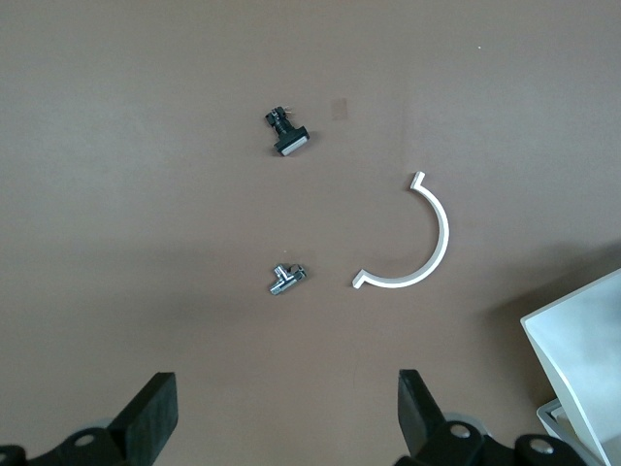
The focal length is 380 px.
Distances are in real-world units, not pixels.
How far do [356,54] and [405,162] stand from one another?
167 mm

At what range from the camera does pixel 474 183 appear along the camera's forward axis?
551 mm

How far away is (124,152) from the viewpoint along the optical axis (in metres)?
0.56

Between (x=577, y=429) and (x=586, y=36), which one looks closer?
(x=577, y=429)

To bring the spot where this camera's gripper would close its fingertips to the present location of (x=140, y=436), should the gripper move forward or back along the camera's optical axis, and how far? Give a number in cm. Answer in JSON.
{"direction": "back", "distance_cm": 4.5}

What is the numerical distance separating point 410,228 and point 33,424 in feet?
2.29

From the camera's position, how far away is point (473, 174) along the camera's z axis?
54.9 centimetres

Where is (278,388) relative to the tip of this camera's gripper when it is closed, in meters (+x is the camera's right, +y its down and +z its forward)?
(-0.045, 0.182, 0.440)

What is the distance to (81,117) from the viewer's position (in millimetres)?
552

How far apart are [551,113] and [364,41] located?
0.941 ft

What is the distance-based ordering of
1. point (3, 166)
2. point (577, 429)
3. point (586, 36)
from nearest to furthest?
point (577, 429)
point (586, 36)
point (3, 166)

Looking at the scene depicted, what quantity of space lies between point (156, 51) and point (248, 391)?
1.755 feet

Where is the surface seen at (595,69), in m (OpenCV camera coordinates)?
(0.396, -0.236, 0.524)

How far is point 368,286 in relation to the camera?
1.893 feet

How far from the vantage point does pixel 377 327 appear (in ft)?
1.92

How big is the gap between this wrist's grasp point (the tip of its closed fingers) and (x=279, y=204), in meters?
0.41

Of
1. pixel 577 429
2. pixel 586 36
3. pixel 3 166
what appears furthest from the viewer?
pixel 3 166

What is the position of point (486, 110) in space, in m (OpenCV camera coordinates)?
(0.248, -0.182, 0.536)

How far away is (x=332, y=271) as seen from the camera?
1.887ft

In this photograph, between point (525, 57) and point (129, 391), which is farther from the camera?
point (129, 391)

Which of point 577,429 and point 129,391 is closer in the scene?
point 577,429

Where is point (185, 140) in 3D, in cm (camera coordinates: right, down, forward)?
(-18.8, -14.3, 55.3)

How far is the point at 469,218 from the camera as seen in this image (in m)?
0.56

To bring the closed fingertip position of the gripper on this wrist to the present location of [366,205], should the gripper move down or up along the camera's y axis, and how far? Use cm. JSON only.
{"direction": "up", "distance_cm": 11.0}

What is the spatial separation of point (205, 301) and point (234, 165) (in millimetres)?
215

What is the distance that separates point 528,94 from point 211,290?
1.801ft

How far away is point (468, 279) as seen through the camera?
1.875 feet
